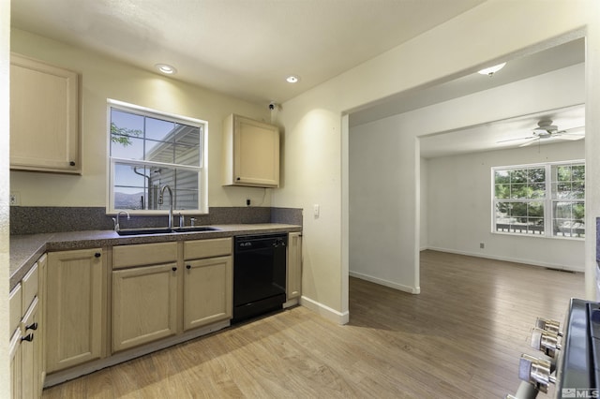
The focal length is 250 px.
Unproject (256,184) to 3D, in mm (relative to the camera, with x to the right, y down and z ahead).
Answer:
(-541, -192, 3061)

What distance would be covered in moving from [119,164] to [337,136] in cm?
226

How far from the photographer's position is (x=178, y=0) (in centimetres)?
166

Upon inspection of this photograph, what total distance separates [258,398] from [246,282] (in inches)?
43.0

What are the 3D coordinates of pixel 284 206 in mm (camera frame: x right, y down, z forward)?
(-210, 95, 3342)

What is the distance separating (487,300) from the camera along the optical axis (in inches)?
129

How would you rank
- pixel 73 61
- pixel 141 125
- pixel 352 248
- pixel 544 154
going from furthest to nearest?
pixel 544 154
pixel 352 248
pixel 141 125
pixel 73 61

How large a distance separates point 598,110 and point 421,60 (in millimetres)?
1129

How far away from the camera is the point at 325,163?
280 centimetres

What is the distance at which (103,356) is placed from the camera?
5.94 ft

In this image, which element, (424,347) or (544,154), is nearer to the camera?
(424,347)

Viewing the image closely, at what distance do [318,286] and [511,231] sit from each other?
5493 mm

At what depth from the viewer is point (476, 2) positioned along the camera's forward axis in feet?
5.48

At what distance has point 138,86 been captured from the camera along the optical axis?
8.16 feet

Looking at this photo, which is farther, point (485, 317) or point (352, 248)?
point (352, 248)

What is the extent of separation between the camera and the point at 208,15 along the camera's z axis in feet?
5.92

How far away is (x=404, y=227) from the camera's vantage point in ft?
12.1

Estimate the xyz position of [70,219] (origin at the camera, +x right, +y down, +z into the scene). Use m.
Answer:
(-1.99, 0.17, 2.14)

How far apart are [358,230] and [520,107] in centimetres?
266

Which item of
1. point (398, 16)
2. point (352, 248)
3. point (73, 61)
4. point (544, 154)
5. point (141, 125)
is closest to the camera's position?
point (398, 16)

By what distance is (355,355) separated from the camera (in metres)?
2.04

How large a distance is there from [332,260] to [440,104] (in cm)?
254

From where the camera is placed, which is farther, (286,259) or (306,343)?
(286,259)
